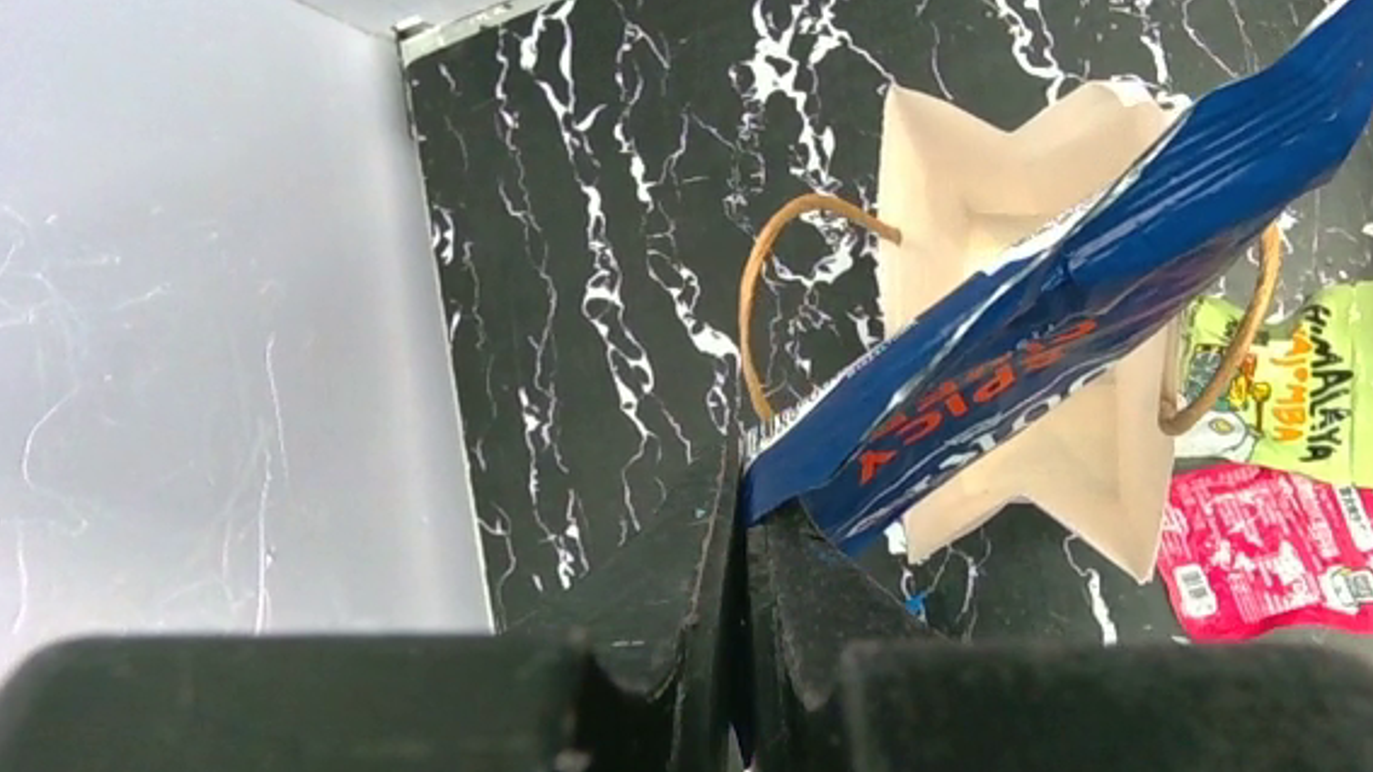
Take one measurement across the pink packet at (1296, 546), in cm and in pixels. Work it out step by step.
True size ≈ 6.5 cm
Edges: (1293, 474), (1300, 624)
Apparent size = sqrt((1300 - 1293)^2 + (624 - 474)^2) = 150 px
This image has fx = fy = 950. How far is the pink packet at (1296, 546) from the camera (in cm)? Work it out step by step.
Distance from the camera = focal length * true size / apparent size = 950 * 6.5 / 150 = 41.2 cm
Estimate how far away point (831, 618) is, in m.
0.080
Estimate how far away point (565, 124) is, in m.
0.579
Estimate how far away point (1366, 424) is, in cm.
40.8
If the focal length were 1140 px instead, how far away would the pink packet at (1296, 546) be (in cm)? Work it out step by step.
Distance from the camera = focal length * true size / apparent size = 1140 * 6.5 / 150 = 49.4 cm
